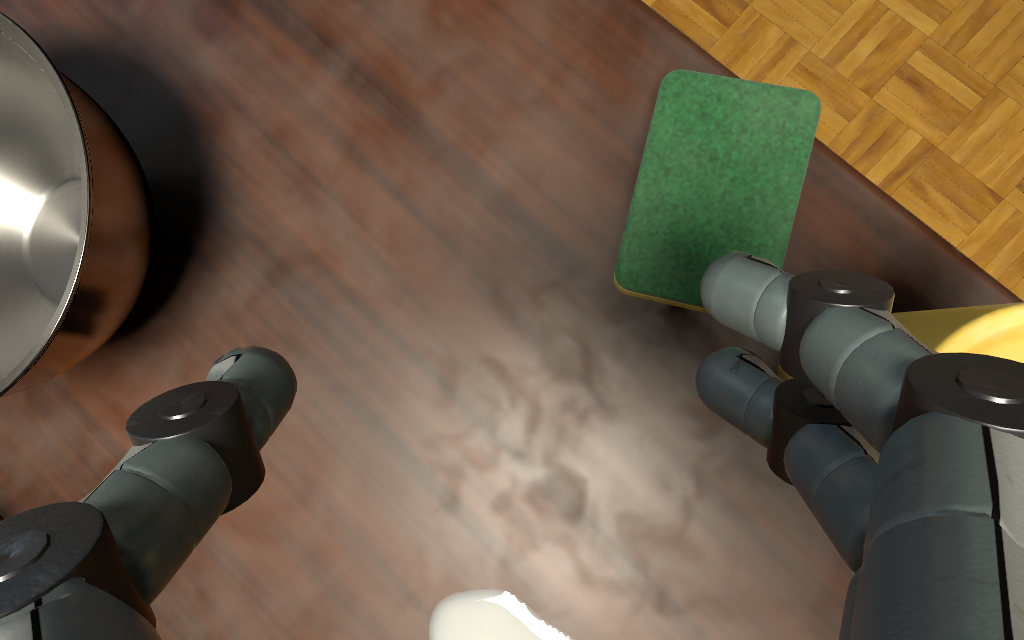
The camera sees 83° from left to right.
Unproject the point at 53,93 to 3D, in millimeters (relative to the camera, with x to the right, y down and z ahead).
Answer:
(-224, -111, 281)

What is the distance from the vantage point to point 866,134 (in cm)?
110.5

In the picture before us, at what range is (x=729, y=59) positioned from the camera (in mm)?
1148

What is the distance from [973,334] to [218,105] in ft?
1.11

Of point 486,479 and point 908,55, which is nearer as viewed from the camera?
point 486,479

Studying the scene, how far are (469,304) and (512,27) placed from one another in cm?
13.8

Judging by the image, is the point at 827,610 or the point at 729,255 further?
the point at 827,610

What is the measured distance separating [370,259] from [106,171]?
0.373 ft

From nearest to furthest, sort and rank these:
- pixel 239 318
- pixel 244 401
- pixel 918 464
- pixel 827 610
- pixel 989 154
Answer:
pixel 918 464
pixel 244 401
pixel 827 610
pixel 239 318
pixel 989 154

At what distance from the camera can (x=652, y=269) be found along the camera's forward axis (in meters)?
0.24

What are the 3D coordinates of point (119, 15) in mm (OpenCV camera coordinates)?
(-218, -169, 320)

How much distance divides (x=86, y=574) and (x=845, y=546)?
0.343 feet

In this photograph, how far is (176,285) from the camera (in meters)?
0.31

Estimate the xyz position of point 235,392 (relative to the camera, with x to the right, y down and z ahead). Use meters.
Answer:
(-0.050, 0.013, 0.105)

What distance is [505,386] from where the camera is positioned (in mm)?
280

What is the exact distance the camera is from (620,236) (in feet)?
0.90

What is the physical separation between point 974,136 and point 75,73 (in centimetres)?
135.5

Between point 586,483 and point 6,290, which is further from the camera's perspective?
point 6,290

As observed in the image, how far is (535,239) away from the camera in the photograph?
0.917 ft

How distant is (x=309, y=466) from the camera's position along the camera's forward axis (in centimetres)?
29.4

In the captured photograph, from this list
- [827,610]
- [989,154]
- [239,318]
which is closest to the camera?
[827,610]

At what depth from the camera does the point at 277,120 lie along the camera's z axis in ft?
0.99

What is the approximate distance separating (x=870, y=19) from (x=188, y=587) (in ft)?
4.53
